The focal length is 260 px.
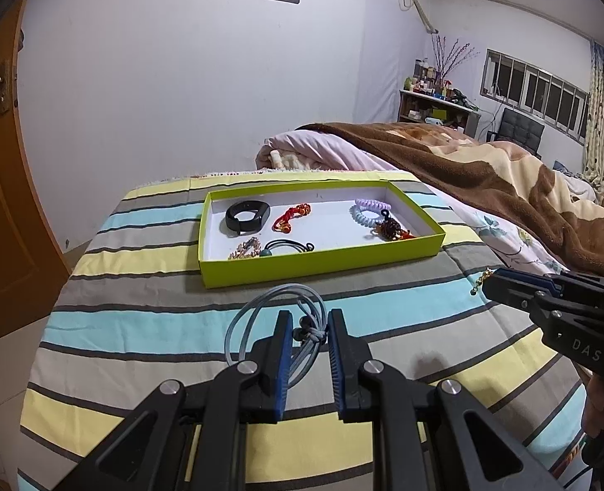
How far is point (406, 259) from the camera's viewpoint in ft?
0.918

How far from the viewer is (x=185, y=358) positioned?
0.575 feet

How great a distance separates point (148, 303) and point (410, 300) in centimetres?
25.9

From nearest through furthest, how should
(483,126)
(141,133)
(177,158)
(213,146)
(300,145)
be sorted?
(300,145)
(141,133)
(177,158)
(213,146)
(483,126)

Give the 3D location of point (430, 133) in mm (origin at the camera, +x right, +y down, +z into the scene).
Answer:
(619, -548, 1043)

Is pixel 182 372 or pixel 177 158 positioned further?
pixel 177 158

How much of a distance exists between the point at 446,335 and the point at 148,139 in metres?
1.299

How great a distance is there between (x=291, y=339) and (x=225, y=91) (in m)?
1.351

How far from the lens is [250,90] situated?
1182 millimetres

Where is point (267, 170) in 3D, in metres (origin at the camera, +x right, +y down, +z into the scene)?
(-0.066, -0.140, 0.465)

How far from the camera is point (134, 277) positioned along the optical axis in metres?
0.237

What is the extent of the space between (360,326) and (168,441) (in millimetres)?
190

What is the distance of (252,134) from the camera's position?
52.99 inches

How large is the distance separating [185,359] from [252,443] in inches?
3.34

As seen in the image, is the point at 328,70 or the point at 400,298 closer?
the point at 400,298

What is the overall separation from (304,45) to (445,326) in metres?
1.615

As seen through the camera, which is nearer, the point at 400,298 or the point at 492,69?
the point at 400,298

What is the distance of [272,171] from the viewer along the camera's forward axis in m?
0.464

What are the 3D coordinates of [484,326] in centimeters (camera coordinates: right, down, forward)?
(18.9, 8.4, 20.6)

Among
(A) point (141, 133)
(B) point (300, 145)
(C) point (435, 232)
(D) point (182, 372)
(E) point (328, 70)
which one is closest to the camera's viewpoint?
(D) point (182, 372)

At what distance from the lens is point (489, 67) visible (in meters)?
1.485

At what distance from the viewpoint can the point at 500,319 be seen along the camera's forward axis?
0.210 metres

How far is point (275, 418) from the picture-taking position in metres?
0.061
